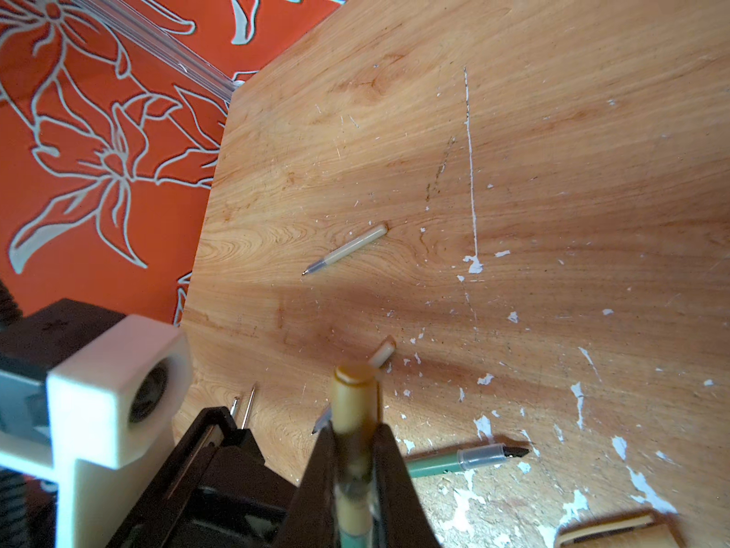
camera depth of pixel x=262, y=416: 37 centimeters
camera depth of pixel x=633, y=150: 19 centimeters
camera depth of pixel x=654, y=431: 16 centimeters
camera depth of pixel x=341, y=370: 9 centimeters
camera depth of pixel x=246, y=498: 12 centimeters
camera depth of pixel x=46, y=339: 9 centimeters
